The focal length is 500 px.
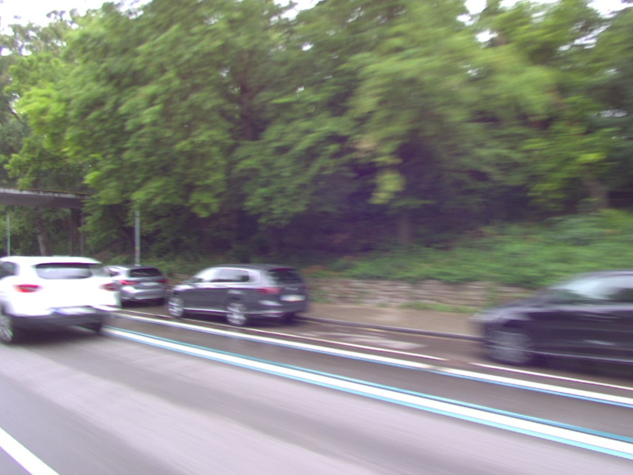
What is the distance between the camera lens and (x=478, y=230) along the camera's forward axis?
1762cm

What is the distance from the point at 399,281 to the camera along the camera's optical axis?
15.2m

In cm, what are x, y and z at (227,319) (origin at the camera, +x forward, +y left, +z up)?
(1261, 216, -196)

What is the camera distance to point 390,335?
36.6 ft

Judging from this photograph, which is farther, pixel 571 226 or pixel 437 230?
pixel 437 230

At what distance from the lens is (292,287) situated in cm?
1222

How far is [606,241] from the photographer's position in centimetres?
1237

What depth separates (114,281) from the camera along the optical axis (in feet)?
30.6

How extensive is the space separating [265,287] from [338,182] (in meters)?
12.0

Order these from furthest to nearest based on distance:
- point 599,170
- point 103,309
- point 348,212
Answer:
point 348,212 → point 599,170 → point 103,309

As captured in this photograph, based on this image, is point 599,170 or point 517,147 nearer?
point 599,170

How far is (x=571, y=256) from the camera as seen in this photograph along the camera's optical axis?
12352mm

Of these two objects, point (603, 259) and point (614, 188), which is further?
point (614, 188)

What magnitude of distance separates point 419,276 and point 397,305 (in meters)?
1.24

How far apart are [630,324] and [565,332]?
865 millimetres

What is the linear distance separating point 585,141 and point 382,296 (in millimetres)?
7736

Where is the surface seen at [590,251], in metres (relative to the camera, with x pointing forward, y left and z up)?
(13.00, -7.45, -0.38)

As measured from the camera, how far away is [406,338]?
1070cm

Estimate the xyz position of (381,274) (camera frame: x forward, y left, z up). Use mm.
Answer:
(16192, -2132, -1169)

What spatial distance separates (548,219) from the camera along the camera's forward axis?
16.6 meters

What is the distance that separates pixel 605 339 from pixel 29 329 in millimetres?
8697

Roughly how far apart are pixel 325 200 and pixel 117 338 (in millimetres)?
10166

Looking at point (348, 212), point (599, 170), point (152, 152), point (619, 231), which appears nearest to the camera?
point (619, 231)
